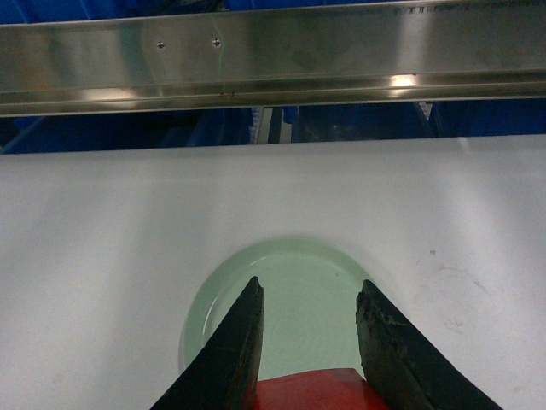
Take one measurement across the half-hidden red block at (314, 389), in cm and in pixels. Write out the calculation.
Actual size: about 3.0 cm
Opposite edges: (257, 389), (371, 389)
Apparent size = 371 - 257 = 114 px
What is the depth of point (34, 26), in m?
0.34
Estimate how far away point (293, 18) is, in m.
0.31
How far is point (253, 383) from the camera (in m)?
0.09
